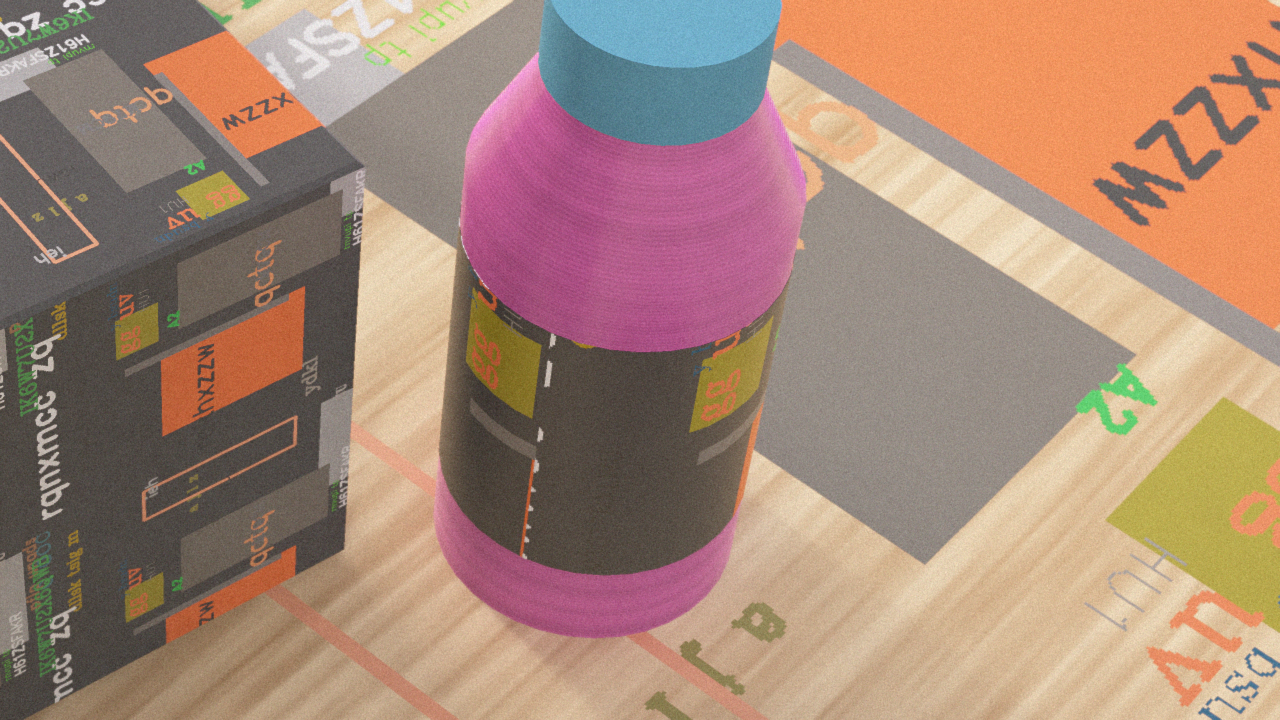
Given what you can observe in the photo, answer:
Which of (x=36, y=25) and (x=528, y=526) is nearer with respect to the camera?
(x=36, y=25)

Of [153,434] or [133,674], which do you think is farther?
[133,674]

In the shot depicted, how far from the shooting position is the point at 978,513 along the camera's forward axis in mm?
435

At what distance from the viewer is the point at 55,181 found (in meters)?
0.348

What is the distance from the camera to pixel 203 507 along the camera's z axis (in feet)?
1.256

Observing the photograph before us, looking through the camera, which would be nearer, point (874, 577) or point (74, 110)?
point (74, 110)

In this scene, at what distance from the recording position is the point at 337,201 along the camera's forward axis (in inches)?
14.11

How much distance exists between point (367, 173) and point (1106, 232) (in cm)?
12.9

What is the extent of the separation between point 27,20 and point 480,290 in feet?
0.230

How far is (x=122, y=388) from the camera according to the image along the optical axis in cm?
35.4

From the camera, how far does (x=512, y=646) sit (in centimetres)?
40.6

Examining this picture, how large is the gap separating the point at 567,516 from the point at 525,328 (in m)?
0.035

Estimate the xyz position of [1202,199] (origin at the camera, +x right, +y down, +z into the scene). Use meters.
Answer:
(0.100, -0.029, 0.492)

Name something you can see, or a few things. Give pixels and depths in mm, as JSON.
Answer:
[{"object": "bottle", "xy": [616, 313], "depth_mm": 359}]

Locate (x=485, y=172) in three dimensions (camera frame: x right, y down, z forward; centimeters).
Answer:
(-2.0, -2.5, 36.4)

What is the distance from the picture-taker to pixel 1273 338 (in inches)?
18.48

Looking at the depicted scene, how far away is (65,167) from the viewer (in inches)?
13.78

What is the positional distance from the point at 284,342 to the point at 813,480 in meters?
0.102
